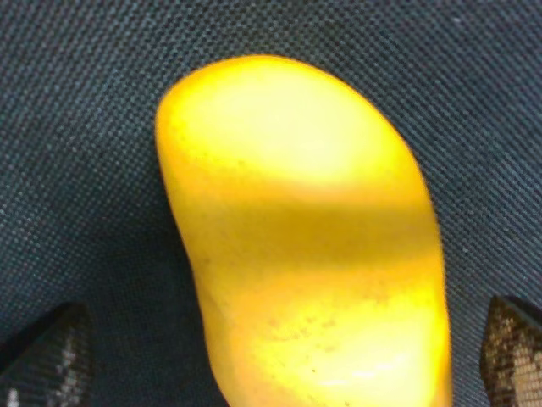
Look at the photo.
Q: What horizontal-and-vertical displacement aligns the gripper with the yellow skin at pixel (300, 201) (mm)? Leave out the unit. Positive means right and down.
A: [+3, -36]
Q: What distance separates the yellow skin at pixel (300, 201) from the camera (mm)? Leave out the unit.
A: 99
